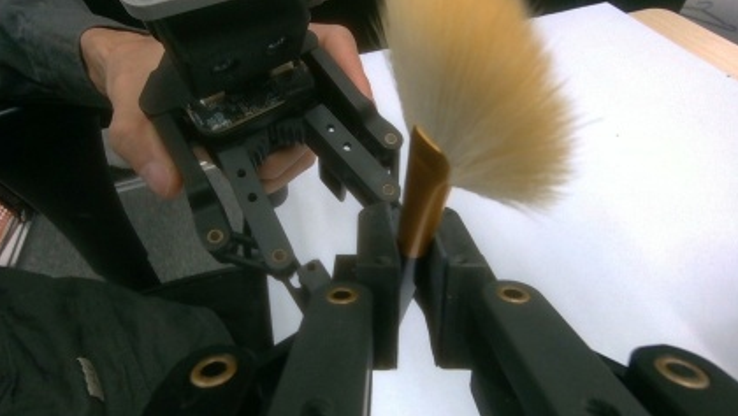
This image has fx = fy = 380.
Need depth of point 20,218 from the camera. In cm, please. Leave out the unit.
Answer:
117
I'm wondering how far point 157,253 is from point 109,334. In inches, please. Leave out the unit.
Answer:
33
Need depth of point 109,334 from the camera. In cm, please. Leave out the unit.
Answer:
31
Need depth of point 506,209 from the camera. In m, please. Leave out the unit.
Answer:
0.31
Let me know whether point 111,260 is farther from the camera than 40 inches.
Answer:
no
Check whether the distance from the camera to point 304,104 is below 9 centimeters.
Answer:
no
